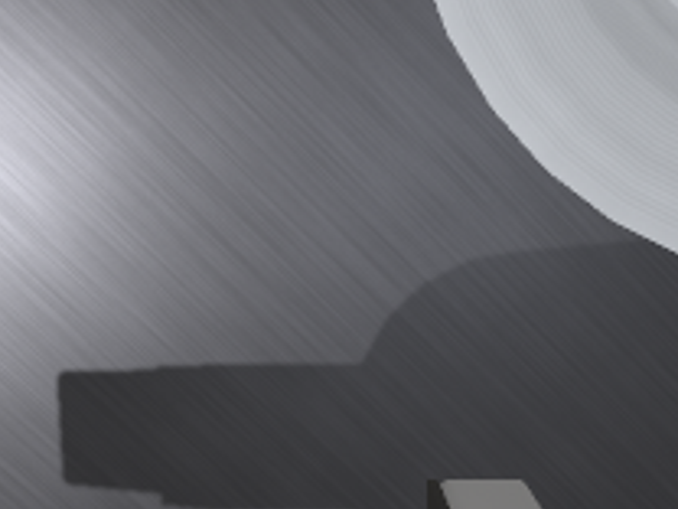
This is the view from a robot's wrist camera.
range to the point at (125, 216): 0.177 m
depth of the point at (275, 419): 0.189 m
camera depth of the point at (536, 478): 0.196 m
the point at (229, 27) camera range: 0.172 m
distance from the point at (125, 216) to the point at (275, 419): 0.052 m
